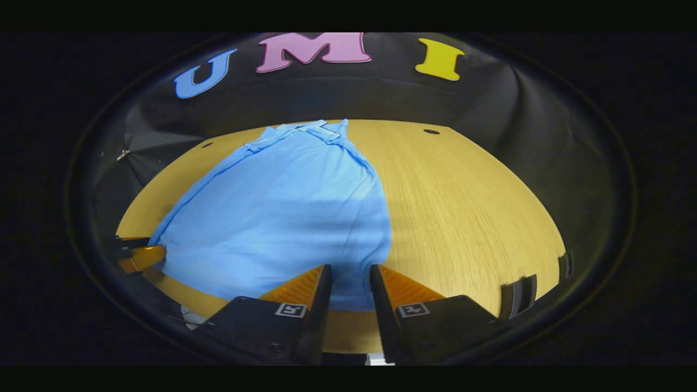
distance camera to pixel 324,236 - 18.1 cm
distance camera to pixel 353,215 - 20.1 cm
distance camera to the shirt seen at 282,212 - 20.6 cm
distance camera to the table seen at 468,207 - 20.7 cm
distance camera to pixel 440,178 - 26.1 cm
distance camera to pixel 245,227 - 18.6 cm
